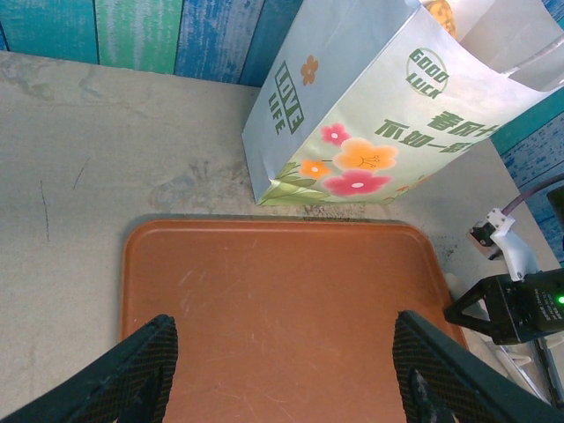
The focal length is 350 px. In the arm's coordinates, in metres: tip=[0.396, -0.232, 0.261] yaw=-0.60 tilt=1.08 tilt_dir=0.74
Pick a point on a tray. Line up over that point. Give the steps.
Tray: pixel (285, 307)
Where the gripper would land: (176, 394)
Error right in the image ≈ 0.097 m
Error up in the image ≈ 0.082 m
Image right, in the arm's axes = (cos(yaw), sin(yaw)) = (cos(-0.60), sin(-0.60)) = (0.825, -0.565)
Image up, in the arm's axes = (-sin(yaw), cos(yaw)) = (0.565, 0.825)
Move = error right × image right + error up × image up = 0.097 × (0.825, -0.565) + 0.082 × (0.565, 0.825) = (0.126, 0.013) m
Target = tip + move = (0.396, -0.232) + (0.126, 0.013) = (0.522, -0.219) m
Length of the move = √(0.126² + 0.013²) = 0.127 m
Lined up before moving (within 0.02 m)? 0.127 ≥ 0.02, so no
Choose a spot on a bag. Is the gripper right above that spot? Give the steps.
Bag: pixel (373, 99)
Where the gripper would land: (176, 394)
Error right in the image ≈ 0.088 m
Error up in the image ≈ 0.180 m
Image right, in the arm's axes = (cos(yaw), sin(yaw)) = (cos(-0.60), sin(-0.60)) = (0.825, -0.565)
Image up, in the arm's axes = (-sin(yaw), cos(yaw)) = (0.565, 0.825)
Move = error right × image right + error up × image up = 0.088 × (0.825, -0.565) + 0.180 × (0.565, 0.825) = (0.174, 0.099) m
Target = tip + move = (0.396, -0.232) + (0.174, 0.099) = (0.570, -0.133) m
Length of the move = √(0.174² + 0.099²) = 0.200 m
Lined up (within 0.02 m)? 0.200 ≥ 0.02, so no
